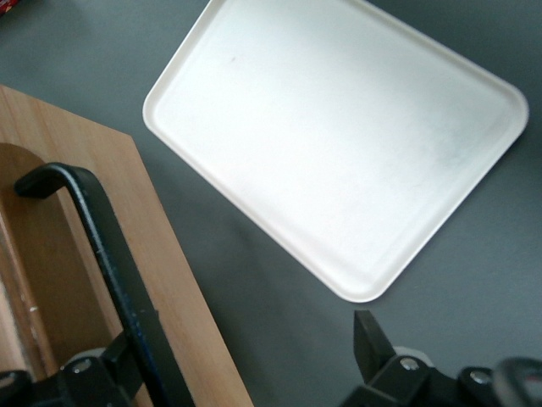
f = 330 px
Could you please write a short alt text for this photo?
A white tray with rounded corners lies on a grey surface beside a wooden object with a black handle.

Say whether the handle seen at column 102, row 245 sits closer to the lens than the point at column 276, row 294 does. (Y/N)
Y

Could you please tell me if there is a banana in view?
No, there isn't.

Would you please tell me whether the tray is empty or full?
The tray is empty.

